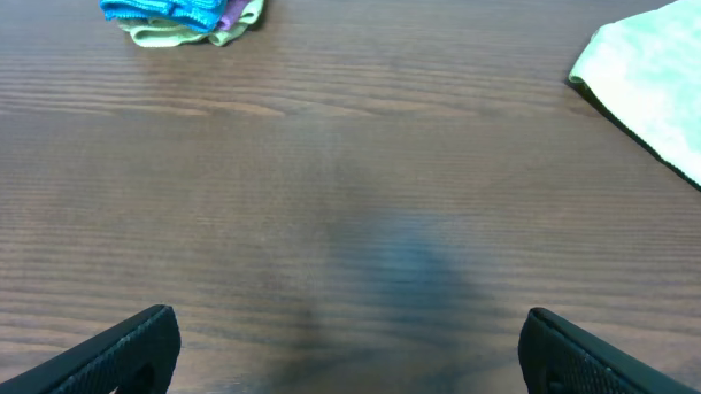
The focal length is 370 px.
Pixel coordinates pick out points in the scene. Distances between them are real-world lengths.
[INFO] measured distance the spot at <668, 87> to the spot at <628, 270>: 8.4 in.
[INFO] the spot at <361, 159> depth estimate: 10.8 in.
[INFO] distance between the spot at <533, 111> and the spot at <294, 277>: 9.4 in.
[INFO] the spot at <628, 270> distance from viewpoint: 9.0 in.
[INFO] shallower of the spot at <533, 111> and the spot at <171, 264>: The spot at <171, 264>.
